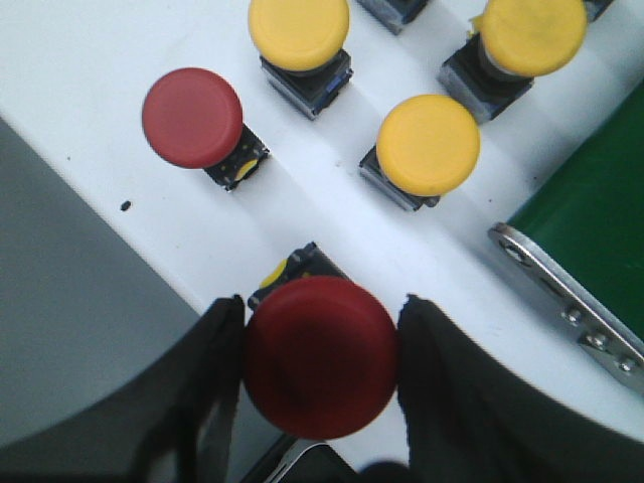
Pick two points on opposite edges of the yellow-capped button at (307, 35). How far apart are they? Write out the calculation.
True span ≈ 3.6 cm
Edges: (251, 35), (346, 35)
Span in pixels = 346 − 251 = 95 px
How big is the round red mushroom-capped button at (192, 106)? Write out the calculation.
True span ≈ 3.8 cm
Edges: (192, 67), (192, 167)
Span in pixels = 167 − 67 = 100 px
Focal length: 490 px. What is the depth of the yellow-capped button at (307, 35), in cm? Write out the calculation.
Depth = focal length × true span / span in pixels = 490 × 3.6 / 95 = 18.6 cm
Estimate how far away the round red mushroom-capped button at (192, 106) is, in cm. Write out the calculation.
Depth = focal length × true span / span in pixels = 490 × 3.8 / 100 = 18.6 cm
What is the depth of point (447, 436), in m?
0.088
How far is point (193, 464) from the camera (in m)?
0.080
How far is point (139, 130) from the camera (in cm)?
26.3
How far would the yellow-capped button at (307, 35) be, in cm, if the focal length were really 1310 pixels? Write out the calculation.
Depth = focal length × true span / span in pixels = 1310 × 3.6 / 95 = 49.6 cm
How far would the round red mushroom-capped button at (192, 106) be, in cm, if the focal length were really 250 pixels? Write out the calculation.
Depth = focal length × true span / span in pixels = 250 × 3.8 / 100 = 9.5 cm
